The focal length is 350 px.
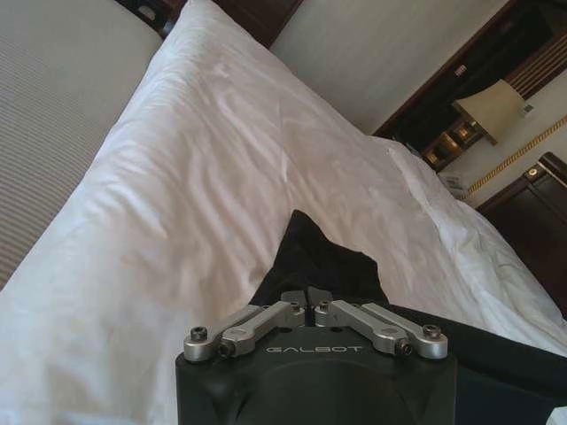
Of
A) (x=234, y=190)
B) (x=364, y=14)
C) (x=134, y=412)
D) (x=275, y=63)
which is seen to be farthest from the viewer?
(x=364, y=14)

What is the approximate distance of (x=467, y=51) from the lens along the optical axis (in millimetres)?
3339

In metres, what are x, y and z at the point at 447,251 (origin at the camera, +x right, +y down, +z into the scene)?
(0.599, 0.132, 1.286)

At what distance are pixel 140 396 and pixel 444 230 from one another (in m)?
1.302

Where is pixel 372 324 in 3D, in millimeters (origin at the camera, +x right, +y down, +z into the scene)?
(35, 43, 139)

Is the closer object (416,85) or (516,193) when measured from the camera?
(516,193)

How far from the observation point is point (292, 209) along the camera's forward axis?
67.7 cm

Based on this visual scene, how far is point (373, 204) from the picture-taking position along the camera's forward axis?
1047mm

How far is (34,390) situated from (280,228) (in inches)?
16.04

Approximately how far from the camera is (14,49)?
2.434 ft

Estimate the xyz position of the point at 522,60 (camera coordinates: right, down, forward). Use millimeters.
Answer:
(2292, -1507, 3366)

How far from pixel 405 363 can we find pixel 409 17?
3801mm

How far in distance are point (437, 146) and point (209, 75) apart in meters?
2.229

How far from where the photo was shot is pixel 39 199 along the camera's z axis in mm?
554

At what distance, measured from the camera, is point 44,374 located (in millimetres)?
275

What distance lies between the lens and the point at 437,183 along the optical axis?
1899 mm

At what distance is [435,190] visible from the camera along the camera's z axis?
5.649ft

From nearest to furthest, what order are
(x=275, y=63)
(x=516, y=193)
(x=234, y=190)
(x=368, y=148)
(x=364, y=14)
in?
(x=234, y=190)
(x=275, y=63)
(x=368, y=148)
(x=516, y=193)
(x=364, y=14)

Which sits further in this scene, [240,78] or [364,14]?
[364,14]

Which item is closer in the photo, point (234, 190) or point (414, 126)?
point (234, 190)

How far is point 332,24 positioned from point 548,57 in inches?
68.48

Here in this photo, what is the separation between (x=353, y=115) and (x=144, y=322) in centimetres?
375.7

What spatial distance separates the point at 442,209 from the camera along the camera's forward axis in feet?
4.843
